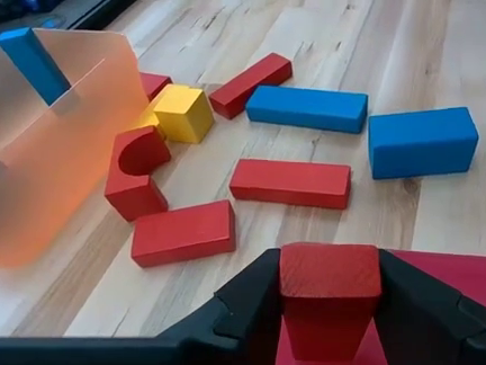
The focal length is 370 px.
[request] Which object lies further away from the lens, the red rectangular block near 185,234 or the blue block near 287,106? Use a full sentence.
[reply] Between the blue block near 287,106 and the red rectangular block near 185,234, the one that lies farther from the camera is the blue block.
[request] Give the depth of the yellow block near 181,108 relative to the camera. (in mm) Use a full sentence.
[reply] Along the camera's viewing axis, the yellow block near 181,108 is 268 millimeters out.
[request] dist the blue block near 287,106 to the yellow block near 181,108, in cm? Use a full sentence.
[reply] In the real scene, the blue block near 287,106 and the yellow block near 181,108 are separated by 7.9 centimeters, point to point.
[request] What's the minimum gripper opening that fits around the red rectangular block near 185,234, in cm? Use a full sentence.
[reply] From the image, the width of the red rectangular block near 185,234 is estimated at 3.2 centimeters.
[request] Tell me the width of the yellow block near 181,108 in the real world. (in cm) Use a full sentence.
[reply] The yellow block near 181,108 measures 4.3 centimeters across.
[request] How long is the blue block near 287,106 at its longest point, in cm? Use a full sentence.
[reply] The span of the blue block near 287,106 along its longest direction is 9.1 centimeters.
